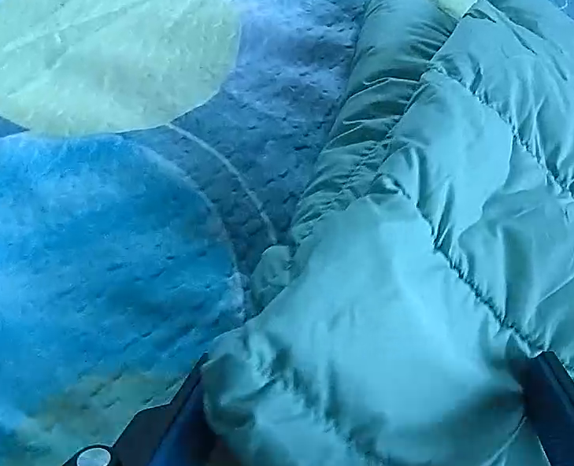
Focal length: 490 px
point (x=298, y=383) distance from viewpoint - 92 mm.
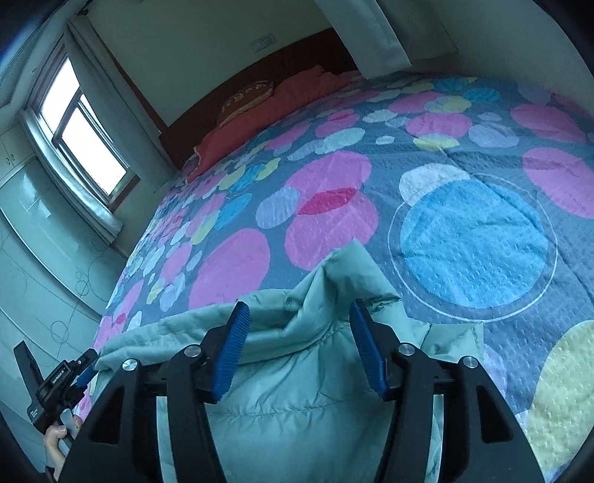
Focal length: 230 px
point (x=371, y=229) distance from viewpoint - 224 mm.
